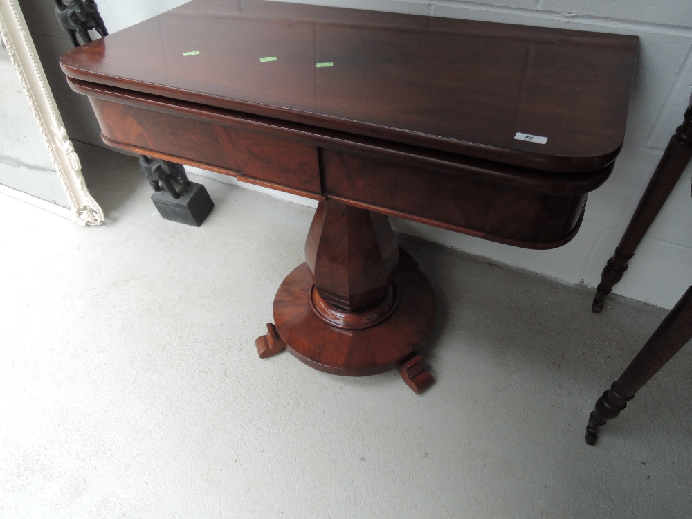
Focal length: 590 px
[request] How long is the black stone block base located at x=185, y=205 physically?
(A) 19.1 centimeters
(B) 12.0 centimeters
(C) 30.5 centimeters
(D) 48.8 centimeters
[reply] A
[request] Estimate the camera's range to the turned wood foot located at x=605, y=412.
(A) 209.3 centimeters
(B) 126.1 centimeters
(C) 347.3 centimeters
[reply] B
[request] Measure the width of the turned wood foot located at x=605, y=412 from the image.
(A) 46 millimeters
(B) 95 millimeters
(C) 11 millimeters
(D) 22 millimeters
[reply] A
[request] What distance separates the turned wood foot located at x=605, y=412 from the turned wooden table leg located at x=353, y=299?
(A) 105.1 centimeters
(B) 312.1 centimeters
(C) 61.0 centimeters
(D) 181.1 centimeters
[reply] C
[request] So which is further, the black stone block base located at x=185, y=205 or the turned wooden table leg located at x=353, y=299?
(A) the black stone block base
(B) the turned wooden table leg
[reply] A
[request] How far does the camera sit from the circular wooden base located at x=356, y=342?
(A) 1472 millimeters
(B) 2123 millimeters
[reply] A
